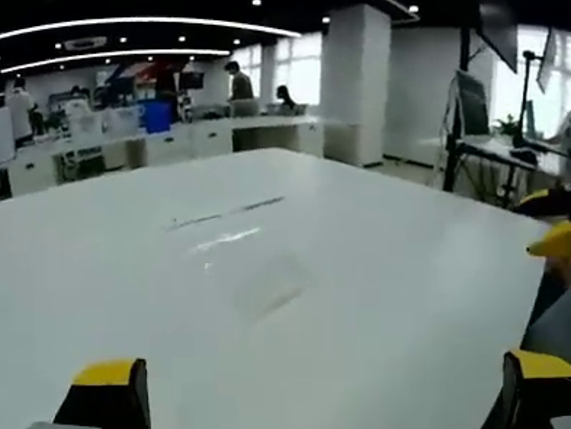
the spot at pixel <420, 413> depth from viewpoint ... 0.208 metres
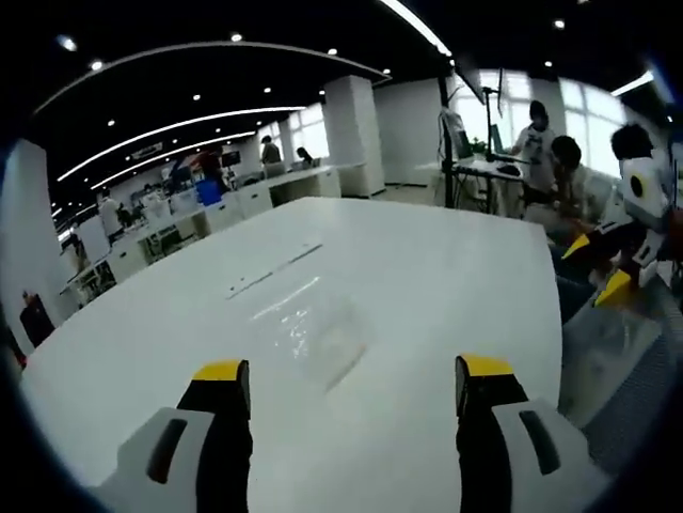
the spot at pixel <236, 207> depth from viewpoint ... 2.171 metres
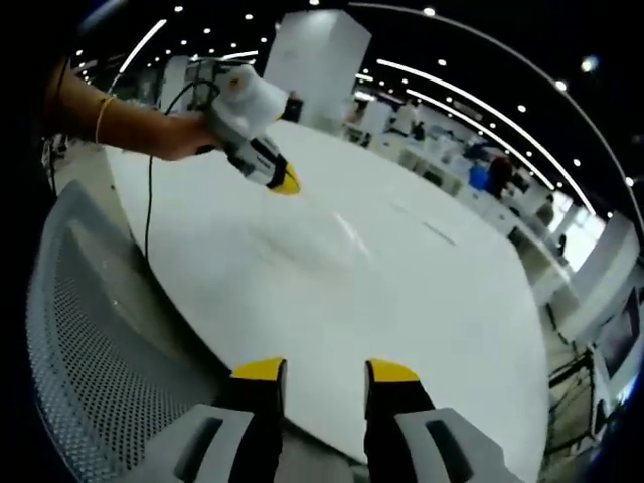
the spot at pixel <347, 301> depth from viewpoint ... 0.293 metres
